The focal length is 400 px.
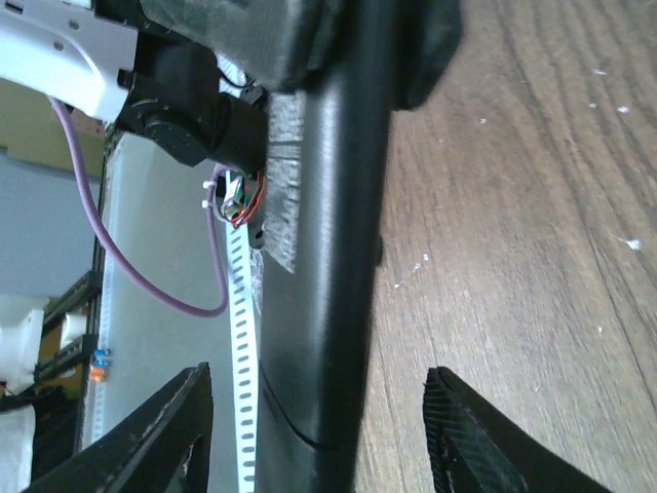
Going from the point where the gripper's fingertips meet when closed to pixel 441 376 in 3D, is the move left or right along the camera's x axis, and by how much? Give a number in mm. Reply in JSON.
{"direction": "right", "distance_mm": 23}

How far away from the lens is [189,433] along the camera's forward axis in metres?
0.081

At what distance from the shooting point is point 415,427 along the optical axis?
243 mm

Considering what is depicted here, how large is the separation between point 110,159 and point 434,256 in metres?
0.773

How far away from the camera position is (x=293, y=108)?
0.065m

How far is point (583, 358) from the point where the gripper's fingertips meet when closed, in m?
0.156

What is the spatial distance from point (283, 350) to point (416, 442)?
0.675 feet

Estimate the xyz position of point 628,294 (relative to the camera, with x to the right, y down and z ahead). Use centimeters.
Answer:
(14.0, 2.2, 18.3)

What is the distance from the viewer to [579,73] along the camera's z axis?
0.216 m

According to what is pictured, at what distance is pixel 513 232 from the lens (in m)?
0.225

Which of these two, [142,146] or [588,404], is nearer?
[588,404]

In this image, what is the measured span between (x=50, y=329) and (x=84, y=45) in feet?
2.540

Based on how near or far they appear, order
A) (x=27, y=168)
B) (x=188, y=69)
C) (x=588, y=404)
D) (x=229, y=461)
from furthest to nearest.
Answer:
(x=27, y=168) → (x=229, y=461) → (x=188, y=69) → (x=588, y=404)

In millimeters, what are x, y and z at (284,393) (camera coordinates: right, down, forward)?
(-8, 27, 73)

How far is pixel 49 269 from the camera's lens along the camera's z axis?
2.926 metres

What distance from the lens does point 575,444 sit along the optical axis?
18.6 cm

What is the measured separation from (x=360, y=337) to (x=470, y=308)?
0.188m

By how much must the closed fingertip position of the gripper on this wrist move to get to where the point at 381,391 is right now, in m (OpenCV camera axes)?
(0.035, 0.062, 0.169)

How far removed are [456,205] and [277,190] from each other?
203mm

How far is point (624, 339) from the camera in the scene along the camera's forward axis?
181 mm

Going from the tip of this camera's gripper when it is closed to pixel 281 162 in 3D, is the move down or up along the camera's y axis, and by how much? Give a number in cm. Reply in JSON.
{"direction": "up", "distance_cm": 4.9}

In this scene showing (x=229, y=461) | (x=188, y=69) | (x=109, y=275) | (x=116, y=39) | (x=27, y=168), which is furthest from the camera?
(x=27, y=168)

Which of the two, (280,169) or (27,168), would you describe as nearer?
(280,169)

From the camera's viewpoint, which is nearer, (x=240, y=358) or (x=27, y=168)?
(x=240, y=358)

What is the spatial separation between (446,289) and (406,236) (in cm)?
4.7

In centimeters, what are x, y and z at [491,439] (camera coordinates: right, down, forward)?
(2.5, 2.9, 6.1)

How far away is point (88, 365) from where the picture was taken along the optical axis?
653 millimetres
